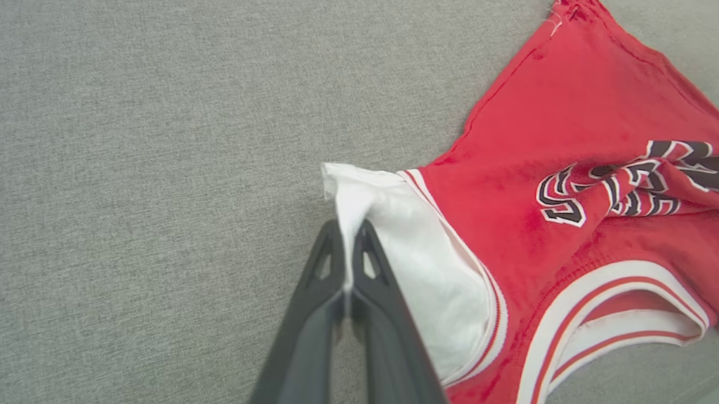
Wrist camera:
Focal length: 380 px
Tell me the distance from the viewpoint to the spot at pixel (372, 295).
0.078 m from the camera.

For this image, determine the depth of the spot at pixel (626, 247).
Around 0.245 m.

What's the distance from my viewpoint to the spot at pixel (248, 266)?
Its depth is about 0.199 m.

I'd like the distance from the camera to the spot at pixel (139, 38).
The depth is 0.240 m.

